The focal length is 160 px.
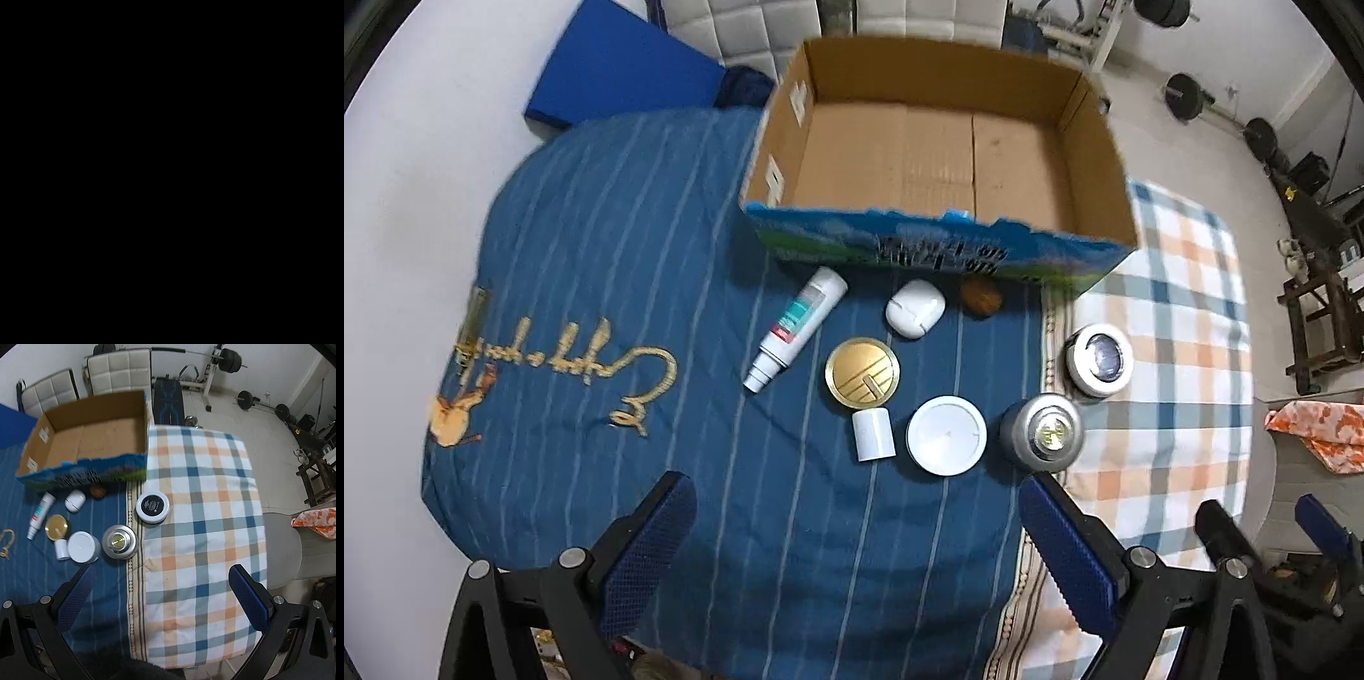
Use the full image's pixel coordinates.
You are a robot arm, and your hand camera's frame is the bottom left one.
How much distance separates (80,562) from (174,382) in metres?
1.918

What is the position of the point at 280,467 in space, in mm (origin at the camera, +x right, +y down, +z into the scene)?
(1236, -498, 1387)

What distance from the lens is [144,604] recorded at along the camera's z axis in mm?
288

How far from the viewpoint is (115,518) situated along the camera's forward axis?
34.1cm

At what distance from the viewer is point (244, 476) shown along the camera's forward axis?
0.409m

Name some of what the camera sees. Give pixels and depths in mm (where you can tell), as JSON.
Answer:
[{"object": "silver jar", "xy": [119, 542], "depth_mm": 292}, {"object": "white tube", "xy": [39, 516], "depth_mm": 307}, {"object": "black-topped tin", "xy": [153, 507], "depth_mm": 336}, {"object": "gold lid", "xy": [55, 526], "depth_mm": 301}, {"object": "white jar", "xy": [81, 547], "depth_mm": 288}, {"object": "grey chair", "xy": [313, 545]}]

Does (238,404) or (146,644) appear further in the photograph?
(238,404)

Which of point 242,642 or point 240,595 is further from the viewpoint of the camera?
point 242,642

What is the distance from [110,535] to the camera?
11.51 inches

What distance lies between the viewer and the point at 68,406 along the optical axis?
0.346m

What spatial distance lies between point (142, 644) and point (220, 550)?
27.7 centimetres

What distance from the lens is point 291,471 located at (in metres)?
1.402

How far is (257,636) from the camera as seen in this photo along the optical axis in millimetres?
276

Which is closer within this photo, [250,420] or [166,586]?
[166,586]

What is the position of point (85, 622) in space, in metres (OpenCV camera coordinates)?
(-0.182, 0.243, 0.256)

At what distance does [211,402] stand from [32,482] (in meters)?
2.047

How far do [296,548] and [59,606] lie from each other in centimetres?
98.3

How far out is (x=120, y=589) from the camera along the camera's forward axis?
293mm
